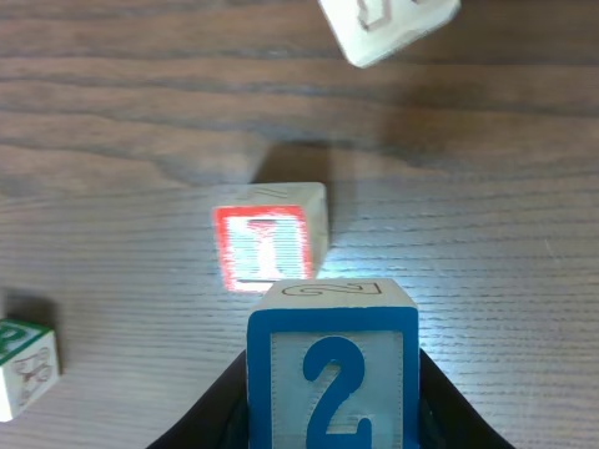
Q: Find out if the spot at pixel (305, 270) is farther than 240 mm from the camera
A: no
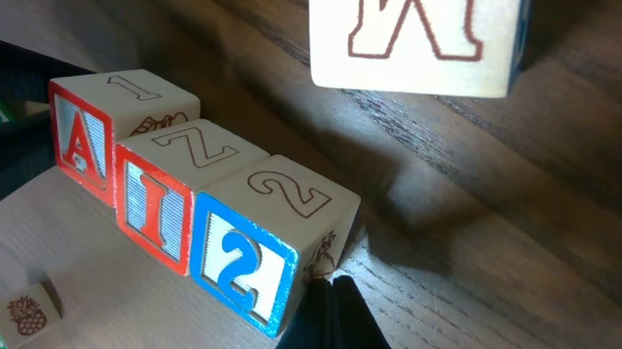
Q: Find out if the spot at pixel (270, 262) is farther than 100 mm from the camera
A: no
